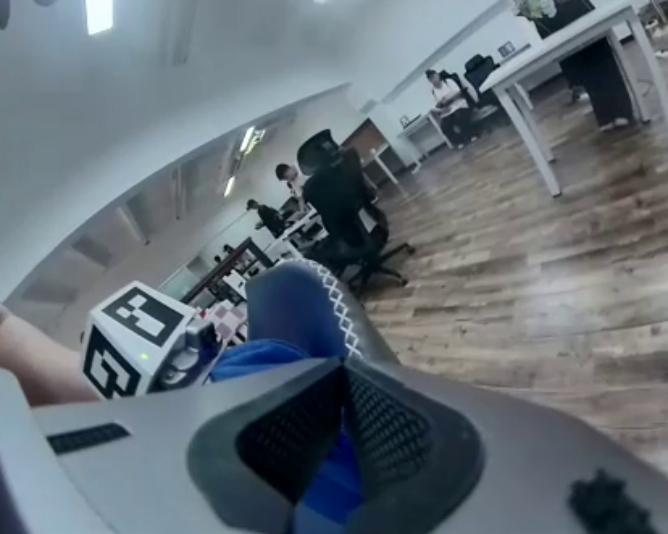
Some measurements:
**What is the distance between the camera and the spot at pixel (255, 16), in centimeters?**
230.7 centimeters

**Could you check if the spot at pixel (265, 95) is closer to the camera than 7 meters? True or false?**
True

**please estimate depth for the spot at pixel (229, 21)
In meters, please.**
2.156 meters

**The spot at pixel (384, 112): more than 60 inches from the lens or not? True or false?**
True

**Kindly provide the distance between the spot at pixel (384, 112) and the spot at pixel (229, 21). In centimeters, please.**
310.7 centimeters

